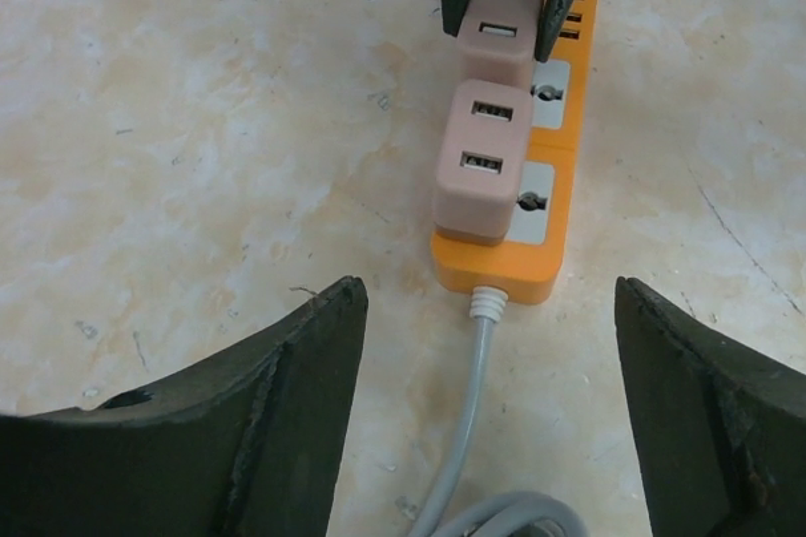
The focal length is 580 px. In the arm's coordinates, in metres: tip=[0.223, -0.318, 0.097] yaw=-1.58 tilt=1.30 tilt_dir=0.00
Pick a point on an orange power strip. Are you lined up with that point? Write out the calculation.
Orange power strip: at (515, 265)
Spot straight below the gripper: (494, 356)
Offset right in the picture ~ 0.009 m
Offset up in the picture ~ 0.026 m
Picture right, in the arm's axes = (cos(yaw), sin(yaw)) = (cos(-1.58), sin(-1.58)) = (-0.009, -1.000)
Picture up, in the arm's axes = (-sin(yaw), cos(yaw)) = (1.000, -0.009)
Move = offset right * picture right + offset up * picture up = 0.009 * (-0.009, -1.000) + 0.026 * (1.000, -0.009) = (0.026, -0.009) m
Goal = tip + move = (0.223, -0.318) + (0.026, -0.009) = (0.249, -0.327) m
Distance to move = sqrt(0.026**2 + (-0.009)**2) = 0.028 m
Lined up (within 0.02 m)? 0.028 >= 0.02, so no
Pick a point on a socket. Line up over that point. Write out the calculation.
Socket: at (480, 161)
Spot straight below the gripper: (494, 356)
Offset right in the picture ~ -0.002 m
Offset up in the picture ~ 0.043 m
Picture right, in the arm's axes = (cos(yaw), sin(yaw)) = (cos(-1.58), sin(-1.58)) = (-0.009, -1.000)
Picture up, in the arm's axes = (-sin(yaw), cos(yaw)) = (1.000, -0.009)
Move = offset right * picture right + offset up * picture up = -0.002 * (-0.009, -1.000) + 0.043 * (1.000, -0.009) = (0.043, 0.002) m
Goal = tip + move = (0.223, -0.318) + (0.043, 0.002) = (0.266, -0.316) m
Distance to move = sqrt(0.043**2 + 0.002**2) = 0.043 m
Lined up to begin with (within 0.02 m)? 0.043 >= 0.02, so no
